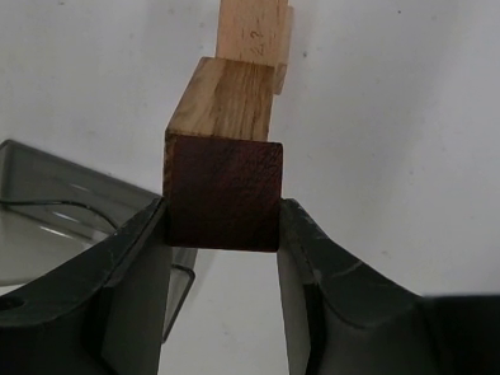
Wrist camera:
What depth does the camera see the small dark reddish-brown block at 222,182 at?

About 13.0 cm from the camera.

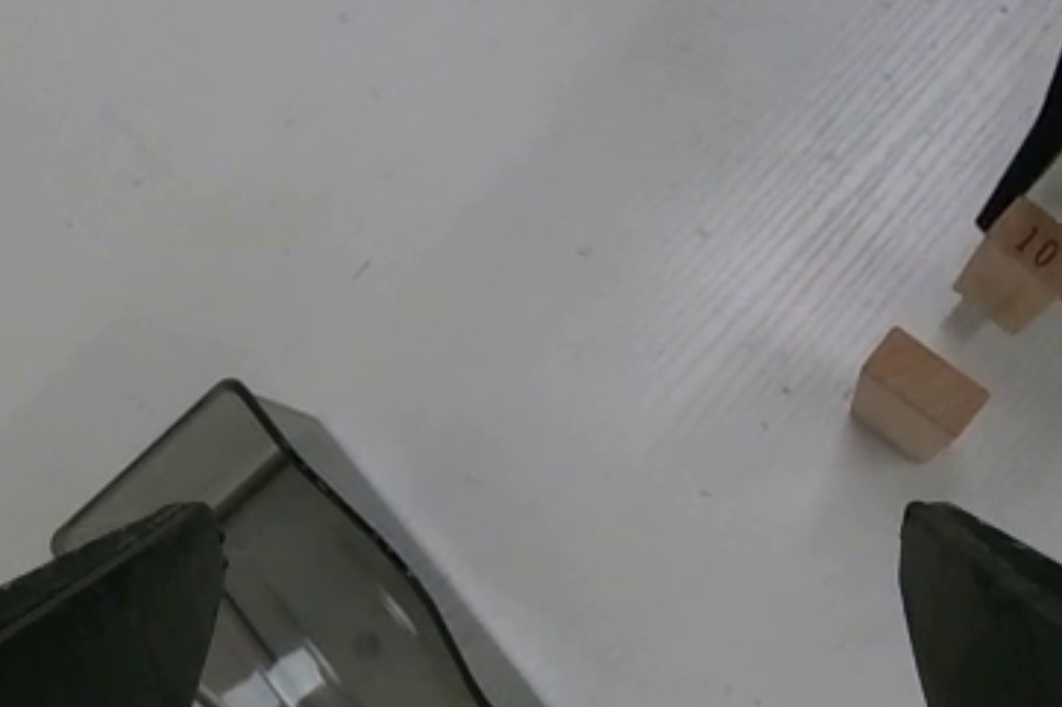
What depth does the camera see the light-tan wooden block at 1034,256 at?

About 28.6 cm from the camera.

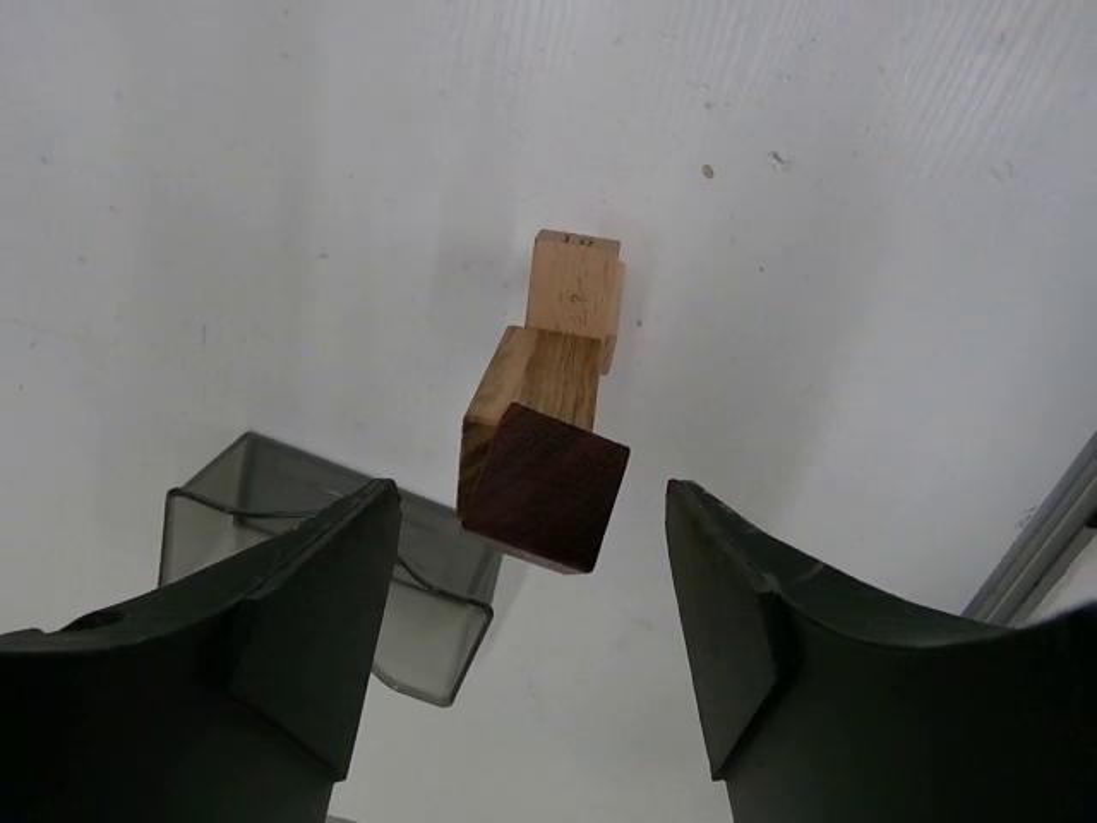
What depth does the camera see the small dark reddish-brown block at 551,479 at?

About 14.1 cm from the camera.

